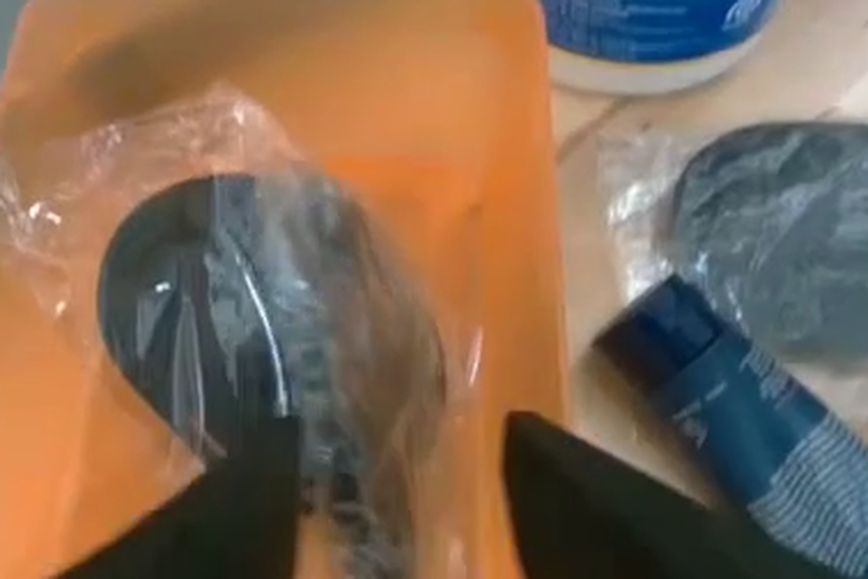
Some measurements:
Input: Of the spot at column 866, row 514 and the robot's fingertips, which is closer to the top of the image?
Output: The robot's fingertips are nearer the top of the image than the spot at column 866, row 514.
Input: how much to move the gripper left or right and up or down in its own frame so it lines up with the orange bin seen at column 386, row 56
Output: Shift 0.001 m right and 0.050 m up.
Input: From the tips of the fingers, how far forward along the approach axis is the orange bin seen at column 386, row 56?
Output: 0.113 m more.
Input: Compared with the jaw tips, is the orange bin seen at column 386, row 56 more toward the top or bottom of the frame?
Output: The orange bin seen at column 386, row 56 is nearer the top of the frame than the jaw tips.
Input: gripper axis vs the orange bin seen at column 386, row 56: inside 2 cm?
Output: No
